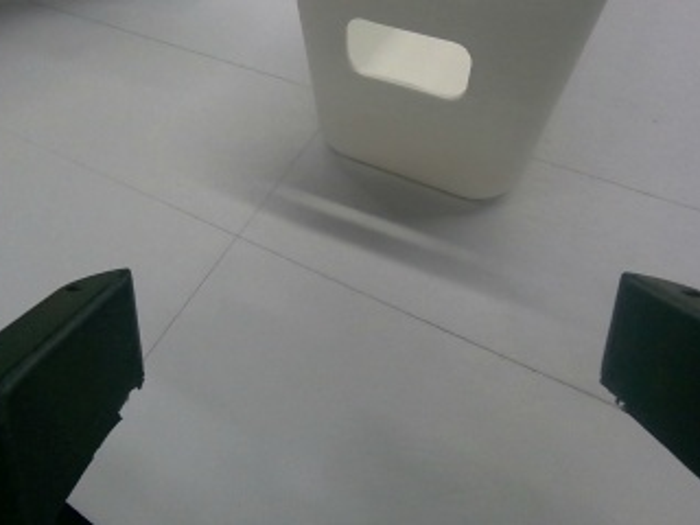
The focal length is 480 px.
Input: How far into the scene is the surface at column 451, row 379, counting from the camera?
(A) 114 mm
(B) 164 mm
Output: B
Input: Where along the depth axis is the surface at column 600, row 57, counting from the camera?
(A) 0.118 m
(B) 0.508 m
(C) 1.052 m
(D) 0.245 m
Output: D
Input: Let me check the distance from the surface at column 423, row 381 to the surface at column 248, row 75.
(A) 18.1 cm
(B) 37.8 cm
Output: A
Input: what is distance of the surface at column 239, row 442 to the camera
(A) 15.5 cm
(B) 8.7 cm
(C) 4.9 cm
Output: A
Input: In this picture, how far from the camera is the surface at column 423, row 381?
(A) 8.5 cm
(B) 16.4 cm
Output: B
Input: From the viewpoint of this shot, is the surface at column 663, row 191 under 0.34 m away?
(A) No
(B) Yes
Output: B
